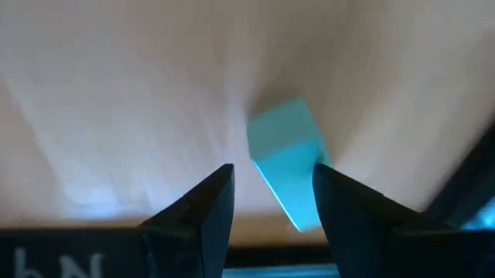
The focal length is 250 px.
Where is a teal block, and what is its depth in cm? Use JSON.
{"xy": [286, 142], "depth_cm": 10.6}
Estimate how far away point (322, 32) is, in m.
0.106
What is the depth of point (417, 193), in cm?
18.0
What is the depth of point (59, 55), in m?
0.103
